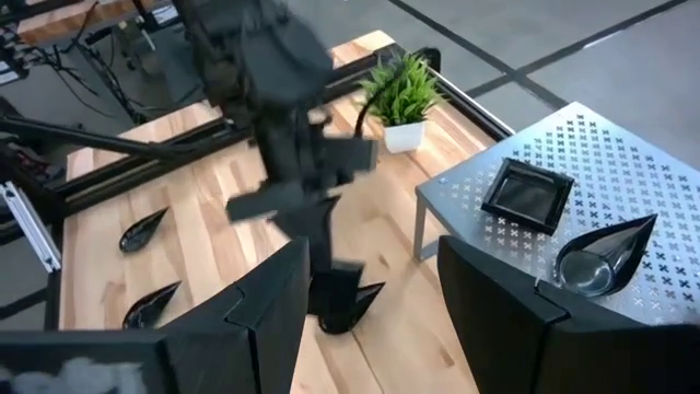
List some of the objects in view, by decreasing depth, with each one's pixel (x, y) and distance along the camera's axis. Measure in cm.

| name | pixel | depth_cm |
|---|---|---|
| perforated metal stand | [18, 203] | 55.1 |
| potted green plant | [401, 96] | 51.2 |
| black square tray | [533, 197] | 32.3 |

